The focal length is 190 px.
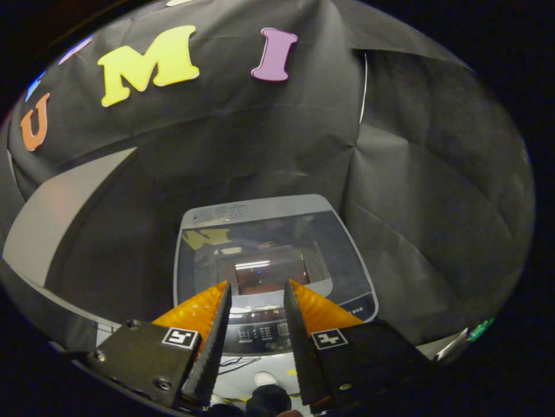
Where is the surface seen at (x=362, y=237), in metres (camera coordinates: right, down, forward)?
(0.386, 0.146, 0.775)

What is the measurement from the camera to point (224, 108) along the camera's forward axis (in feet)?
1.70

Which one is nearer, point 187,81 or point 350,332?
point 350,332

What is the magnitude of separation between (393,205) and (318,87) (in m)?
0.57

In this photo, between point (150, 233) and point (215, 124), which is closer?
point (150, 233)

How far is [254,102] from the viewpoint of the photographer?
541 mm

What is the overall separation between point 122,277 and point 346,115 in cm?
82.7

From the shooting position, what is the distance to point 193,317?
0.08 meters

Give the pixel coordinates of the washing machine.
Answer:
(272, 260)

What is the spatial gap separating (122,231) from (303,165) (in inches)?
27.34

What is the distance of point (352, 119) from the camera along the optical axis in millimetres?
603

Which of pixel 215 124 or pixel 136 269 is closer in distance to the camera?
pixel 136 269

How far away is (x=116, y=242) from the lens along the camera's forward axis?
0.18 metres

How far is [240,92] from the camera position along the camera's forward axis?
494mm

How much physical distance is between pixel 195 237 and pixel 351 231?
2.305 ft

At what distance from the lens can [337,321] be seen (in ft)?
0.27

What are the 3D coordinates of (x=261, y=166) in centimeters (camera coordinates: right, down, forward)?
(-6.4, -19.8, 74.9)

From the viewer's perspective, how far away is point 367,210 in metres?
0.72
